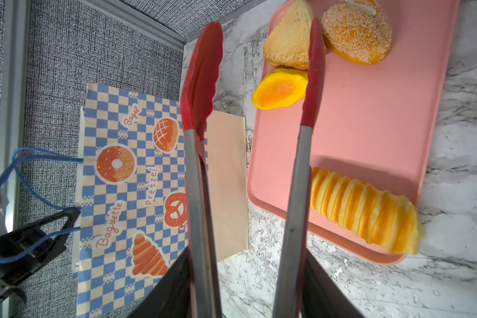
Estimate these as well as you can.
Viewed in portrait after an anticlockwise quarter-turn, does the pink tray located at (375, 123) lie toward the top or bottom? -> Top.
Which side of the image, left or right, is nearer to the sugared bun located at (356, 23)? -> Right.
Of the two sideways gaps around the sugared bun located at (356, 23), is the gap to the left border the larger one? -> Yes.
